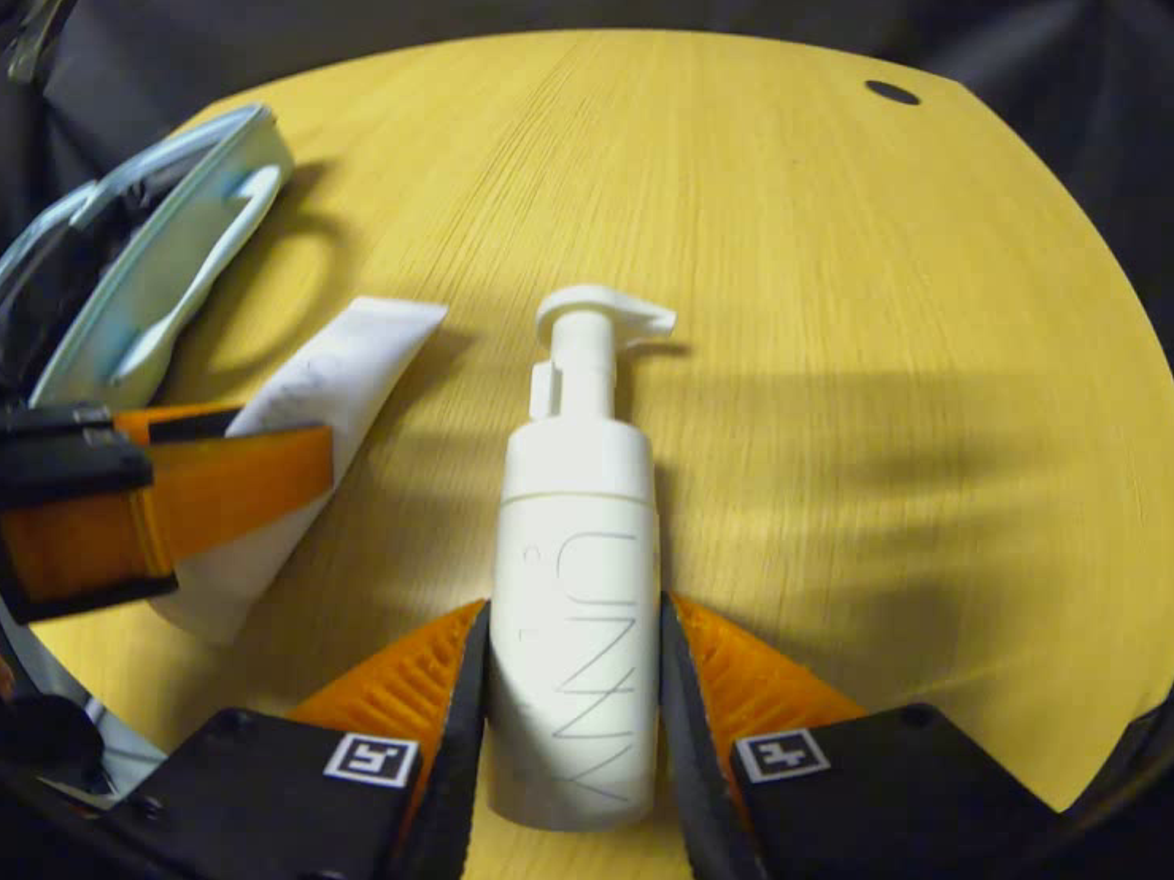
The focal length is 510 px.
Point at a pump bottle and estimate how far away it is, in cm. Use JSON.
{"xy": [572, 556], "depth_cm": 12.0}
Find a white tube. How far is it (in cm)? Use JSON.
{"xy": [332, 385], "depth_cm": 18.1}
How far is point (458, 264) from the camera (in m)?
0.260
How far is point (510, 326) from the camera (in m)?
0.231
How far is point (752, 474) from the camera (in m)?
0.177
